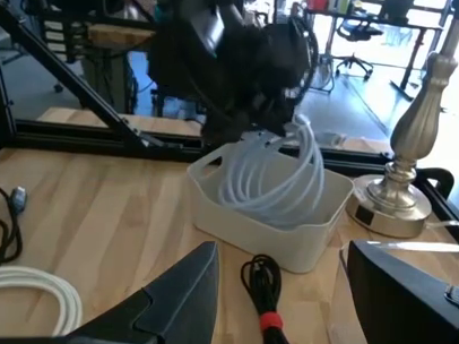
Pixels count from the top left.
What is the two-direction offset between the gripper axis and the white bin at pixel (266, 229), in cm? left by 0.2, down by 13.2
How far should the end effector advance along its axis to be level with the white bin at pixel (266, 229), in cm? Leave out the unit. 30.1
